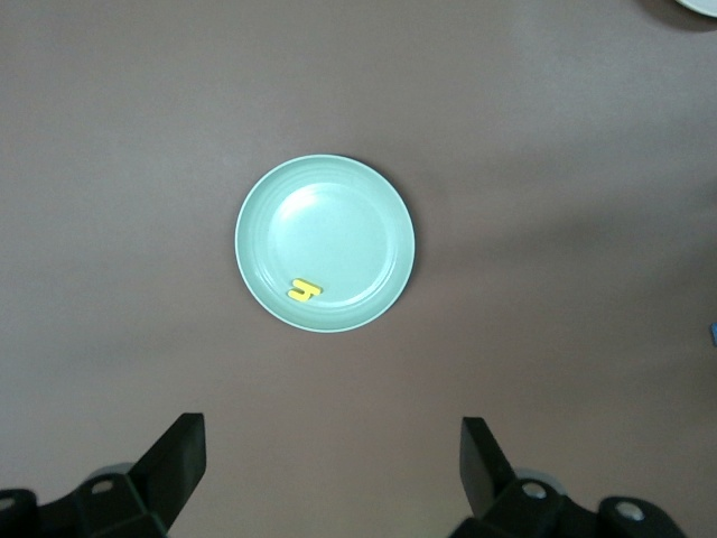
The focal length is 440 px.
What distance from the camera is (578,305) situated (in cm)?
51.4

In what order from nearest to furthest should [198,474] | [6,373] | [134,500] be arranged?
[134,500]
[198,474]
[6,373]

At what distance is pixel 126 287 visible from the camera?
20.83 inches

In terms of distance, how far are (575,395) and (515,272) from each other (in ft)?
0.593

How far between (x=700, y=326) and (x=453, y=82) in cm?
41.2

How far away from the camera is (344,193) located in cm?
48.7

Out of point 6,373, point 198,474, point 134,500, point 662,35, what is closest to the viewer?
point 134,500

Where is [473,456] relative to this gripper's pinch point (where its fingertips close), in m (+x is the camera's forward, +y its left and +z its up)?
(-0.030, -0.045, 0.006)

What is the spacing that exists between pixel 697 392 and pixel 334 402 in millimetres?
454

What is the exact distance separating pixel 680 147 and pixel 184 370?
636 millimetres

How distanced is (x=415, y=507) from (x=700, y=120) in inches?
22.81

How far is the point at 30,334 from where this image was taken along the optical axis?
550mm

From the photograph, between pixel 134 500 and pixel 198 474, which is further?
pixel 198 474

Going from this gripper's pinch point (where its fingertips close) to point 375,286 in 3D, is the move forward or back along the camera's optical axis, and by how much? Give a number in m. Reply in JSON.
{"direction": "forward", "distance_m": 0.343}

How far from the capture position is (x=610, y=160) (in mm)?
473

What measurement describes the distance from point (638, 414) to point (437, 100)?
46.0 centimetres

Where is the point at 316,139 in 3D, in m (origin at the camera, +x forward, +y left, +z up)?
(0.478, 0.050, 0.148)

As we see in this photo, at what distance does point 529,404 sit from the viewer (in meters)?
0.548

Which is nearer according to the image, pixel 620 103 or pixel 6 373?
pixel 620 103

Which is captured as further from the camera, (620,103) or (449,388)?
(449,388)

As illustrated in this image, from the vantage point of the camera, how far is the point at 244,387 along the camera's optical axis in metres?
0.557

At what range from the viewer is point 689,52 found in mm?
444

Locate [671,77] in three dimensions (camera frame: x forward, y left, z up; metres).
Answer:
(0.451, -0.324, 0.205)

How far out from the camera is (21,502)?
0.097 metres

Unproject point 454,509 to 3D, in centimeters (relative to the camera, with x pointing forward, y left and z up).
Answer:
(59.2, -12.7, -32.3)

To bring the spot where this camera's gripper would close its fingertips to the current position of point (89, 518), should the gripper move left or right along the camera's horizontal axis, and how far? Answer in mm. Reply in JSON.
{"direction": "left", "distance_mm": 48}

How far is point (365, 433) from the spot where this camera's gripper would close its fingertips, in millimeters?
429
